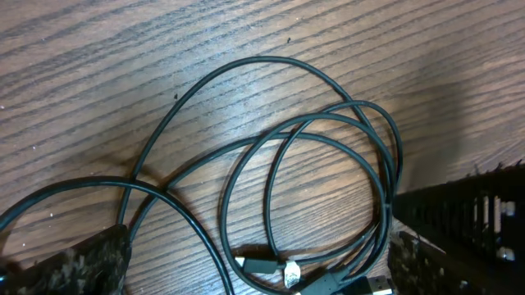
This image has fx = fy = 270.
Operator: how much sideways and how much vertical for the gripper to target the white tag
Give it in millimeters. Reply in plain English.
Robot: Translate 20mm right and 80mm down.
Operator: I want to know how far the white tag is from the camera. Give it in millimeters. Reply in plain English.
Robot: About 178mm.
